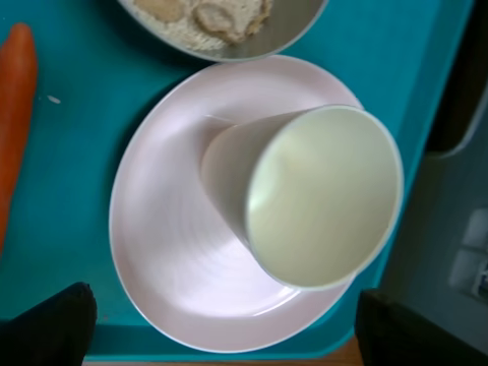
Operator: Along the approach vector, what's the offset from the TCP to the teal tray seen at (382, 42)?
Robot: 18.8 cm
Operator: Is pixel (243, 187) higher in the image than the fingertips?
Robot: yes
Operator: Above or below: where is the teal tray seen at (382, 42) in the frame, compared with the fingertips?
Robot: above
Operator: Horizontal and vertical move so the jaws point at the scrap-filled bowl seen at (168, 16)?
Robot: left 2.9 cm and up 7.5 cm
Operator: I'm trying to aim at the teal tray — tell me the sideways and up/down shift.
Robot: right 11.4 cm and up 6.0 cm
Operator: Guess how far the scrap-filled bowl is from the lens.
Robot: 16.8 cm
